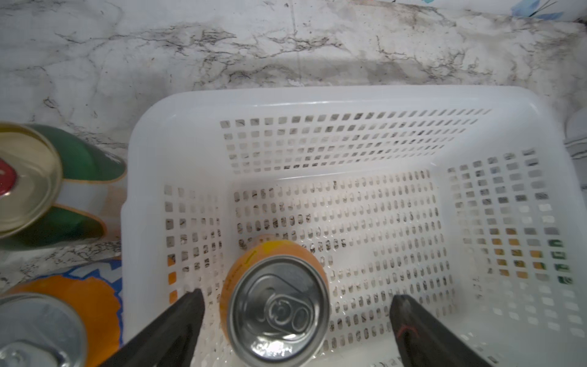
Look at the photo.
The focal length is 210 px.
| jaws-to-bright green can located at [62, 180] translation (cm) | left 11.7, then up 4.5, then forward 3.1 |
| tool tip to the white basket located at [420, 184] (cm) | 24.7 |
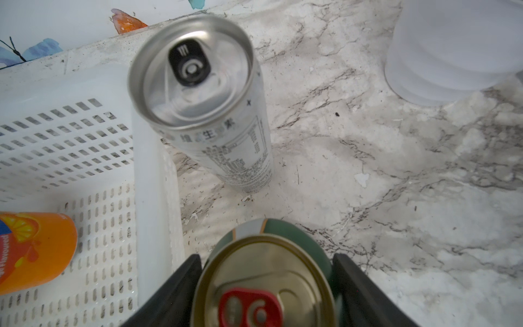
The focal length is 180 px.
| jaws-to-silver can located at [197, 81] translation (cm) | left 2.8, then up 8.2, then forward 1.9 |
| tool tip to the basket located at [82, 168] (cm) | 22.6 |
